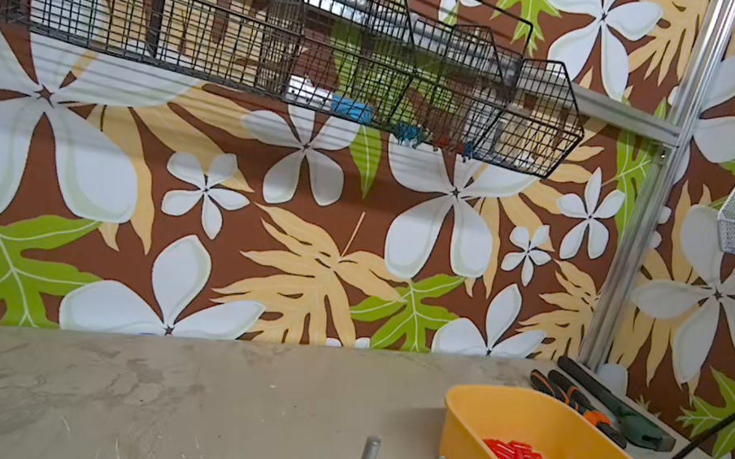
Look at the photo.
- range delta pixel 642,307 minus pixel 147,286: 290 mm
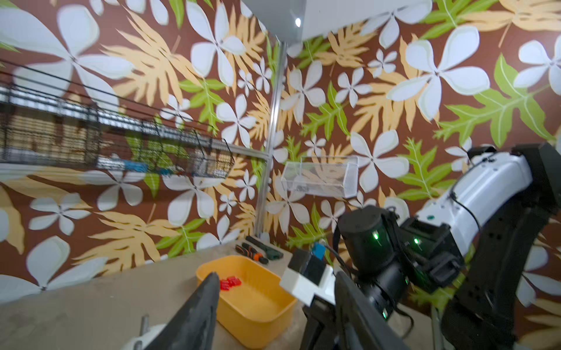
- range delta pixel 356,126 minus pixel 254,295: 255 mm
